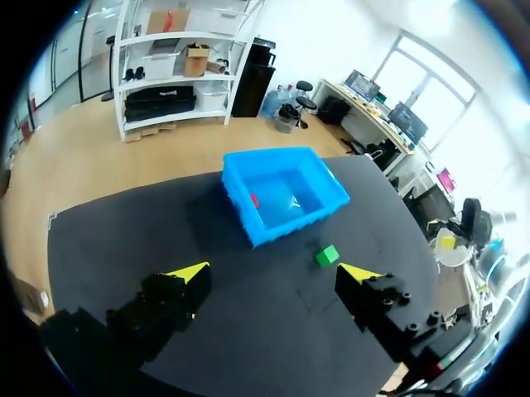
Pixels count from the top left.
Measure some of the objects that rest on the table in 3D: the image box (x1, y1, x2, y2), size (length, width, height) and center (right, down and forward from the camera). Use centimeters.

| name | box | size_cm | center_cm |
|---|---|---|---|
| green cube | [316, 245, 340, 268] | [3.2, 3.2, 2.9] | [11.8, 11.3, 31.0] |
| blue plastic bin | [222, 147, 350, 246] | [23.2, 17.4, 7.3] | [4.6, -1.5, 35.0] |

